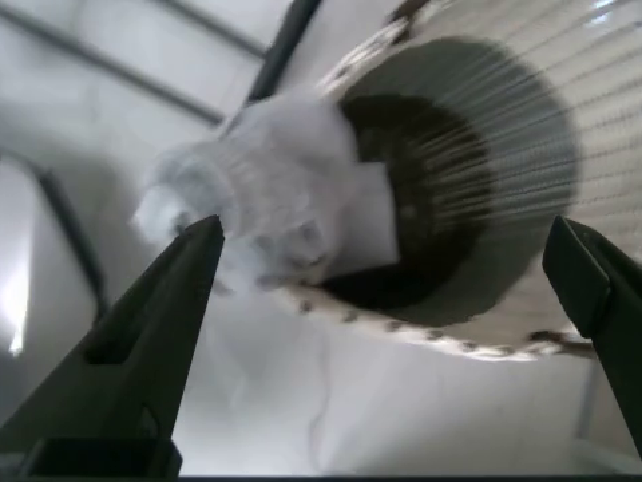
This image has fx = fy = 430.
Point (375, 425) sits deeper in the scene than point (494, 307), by 29.4cm.
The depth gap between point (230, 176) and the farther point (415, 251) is 53.5cm.
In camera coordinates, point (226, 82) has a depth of 73.1cm.
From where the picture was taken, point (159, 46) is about 70.3cm away.
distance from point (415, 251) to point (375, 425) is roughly 32.9cm
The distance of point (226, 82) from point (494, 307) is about 55.1cm.
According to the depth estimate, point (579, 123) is 56.2cm from the camera.
